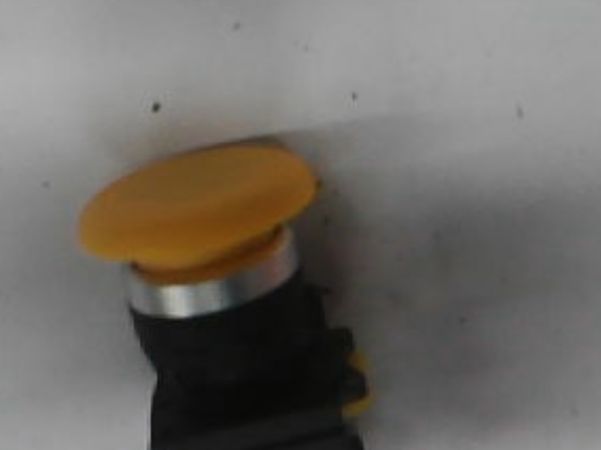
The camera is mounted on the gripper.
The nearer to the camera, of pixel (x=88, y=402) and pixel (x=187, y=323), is pixel (x=187, y=323).
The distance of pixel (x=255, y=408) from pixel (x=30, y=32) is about 0.071 meters.
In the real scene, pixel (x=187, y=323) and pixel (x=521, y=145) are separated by 0.068 meters, point to point.
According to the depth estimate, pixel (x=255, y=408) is 0.159 meters from the camera.
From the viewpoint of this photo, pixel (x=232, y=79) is 0.175 meters away.
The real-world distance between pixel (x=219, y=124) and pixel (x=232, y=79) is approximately 0.008 meters.
